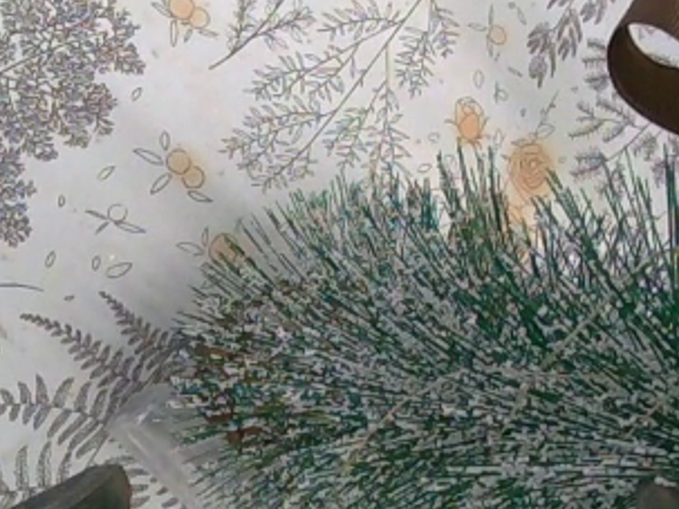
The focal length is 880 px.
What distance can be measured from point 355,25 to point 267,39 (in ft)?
0.138

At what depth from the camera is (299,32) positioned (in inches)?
14.77

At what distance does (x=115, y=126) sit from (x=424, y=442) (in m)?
0.189

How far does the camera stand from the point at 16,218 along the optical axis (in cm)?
31.3

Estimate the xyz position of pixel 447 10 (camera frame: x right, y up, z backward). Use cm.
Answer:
(4.9, 10.9, -41.1)

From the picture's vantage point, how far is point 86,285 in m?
0.318

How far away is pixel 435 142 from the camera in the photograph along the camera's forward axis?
1.297ft

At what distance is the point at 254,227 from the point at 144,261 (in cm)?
4.6

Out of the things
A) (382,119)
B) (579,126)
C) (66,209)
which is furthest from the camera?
(579,126)

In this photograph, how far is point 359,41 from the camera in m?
0.387

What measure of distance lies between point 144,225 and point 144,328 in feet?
0.125

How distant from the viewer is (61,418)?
12.00 inches

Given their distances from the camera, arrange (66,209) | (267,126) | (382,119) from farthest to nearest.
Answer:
(382,119), (267,126), (66,209)

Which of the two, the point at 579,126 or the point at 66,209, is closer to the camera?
the point at 66,209

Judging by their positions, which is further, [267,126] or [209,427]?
[267,126]

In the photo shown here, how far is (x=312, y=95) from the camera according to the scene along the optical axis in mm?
372

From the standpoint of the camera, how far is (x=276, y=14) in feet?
1.220

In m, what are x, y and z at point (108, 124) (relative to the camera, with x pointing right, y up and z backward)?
(-0.084, 0.046, -0.333)

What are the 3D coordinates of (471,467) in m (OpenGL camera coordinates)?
(0.030, -0.048, -0.191)

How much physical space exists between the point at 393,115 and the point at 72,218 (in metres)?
0.144

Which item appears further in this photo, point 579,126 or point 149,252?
point 579,126

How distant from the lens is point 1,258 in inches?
12.12

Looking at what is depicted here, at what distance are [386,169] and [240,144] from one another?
65 millimetres
